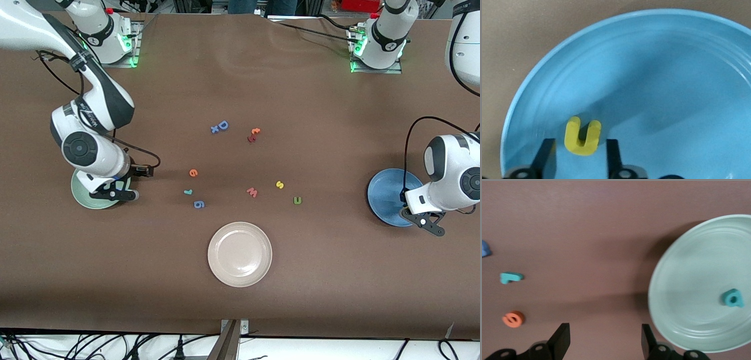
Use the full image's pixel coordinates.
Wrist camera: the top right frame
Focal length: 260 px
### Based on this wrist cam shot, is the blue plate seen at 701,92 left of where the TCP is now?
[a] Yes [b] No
b

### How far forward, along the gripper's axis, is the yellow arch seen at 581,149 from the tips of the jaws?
0.7 centimeters

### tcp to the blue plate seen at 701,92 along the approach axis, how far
0.8 centimeters

